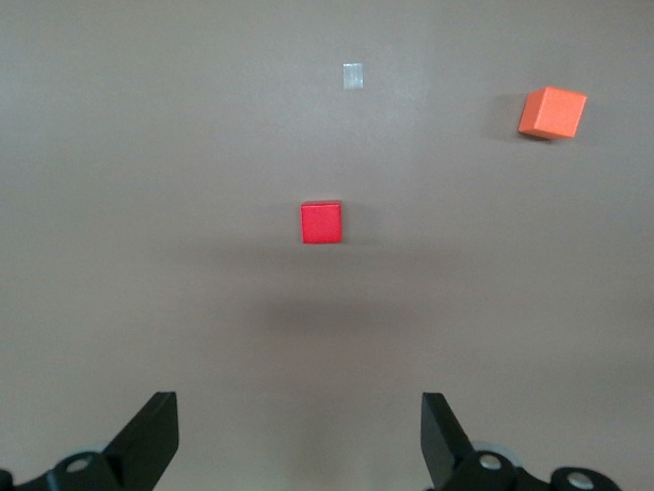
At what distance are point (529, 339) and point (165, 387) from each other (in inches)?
21.04

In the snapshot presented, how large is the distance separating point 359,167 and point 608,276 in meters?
0.370

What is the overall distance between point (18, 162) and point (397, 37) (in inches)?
20.63

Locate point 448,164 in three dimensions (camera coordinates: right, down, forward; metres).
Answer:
(0.157, -0.104, 0.533)

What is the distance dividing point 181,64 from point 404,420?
580mm

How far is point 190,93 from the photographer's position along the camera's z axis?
1.724 ft

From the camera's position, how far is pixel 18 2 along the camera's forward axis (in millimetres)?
510

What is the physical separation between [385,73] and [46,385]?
66.7 centimetres

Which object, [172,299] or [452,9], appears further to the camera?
[172,299]

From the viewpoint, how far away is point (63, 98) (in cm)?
53.2

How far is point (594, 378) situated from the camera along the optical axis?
1.929 feet

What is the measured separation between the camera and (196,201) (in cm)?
55.4

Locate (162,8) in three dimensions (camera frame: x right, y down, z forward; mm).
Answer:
(-203, -293, 505)

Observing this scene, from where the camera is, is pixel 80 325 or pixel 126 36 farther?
pixel 80 325

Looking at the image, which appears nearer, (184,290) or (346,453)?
(184,290)

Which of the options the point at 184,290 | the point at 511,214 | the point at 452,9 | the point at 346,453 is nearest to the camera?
the point at 452,9

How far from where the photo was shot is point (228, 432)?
62.8 centimetres

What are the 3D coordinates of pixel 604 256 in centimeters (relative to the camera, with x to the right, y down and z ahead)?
(37.2, 1.5, 55.1)

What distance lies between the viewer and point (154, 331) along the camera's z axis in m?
0.597

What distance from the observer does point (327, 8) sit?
1.636ft

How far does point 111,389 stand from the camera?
0.620m

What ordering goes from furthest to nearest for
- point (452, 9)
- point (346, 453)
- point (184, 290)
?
point (346, 453), point (184, 290), point (452, 9)

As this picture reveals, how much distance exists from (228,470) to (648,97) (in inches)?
30.69
